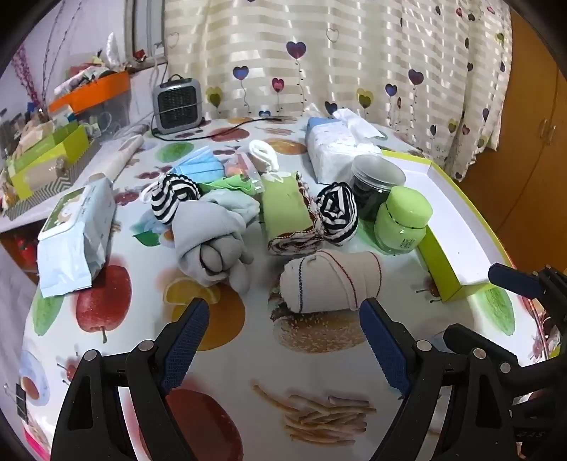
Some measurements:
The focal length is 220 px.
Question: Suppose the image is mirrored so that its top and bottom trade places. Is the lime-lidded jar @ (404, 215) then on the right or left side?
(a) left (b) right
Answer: b

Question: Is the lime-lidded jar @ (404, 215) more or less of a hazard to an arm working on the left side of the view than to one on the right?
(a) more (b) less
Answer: b

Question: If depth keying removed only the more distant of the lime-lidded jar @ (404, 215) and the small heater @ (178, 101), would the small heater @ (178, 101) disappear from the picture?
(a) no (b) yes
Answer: b

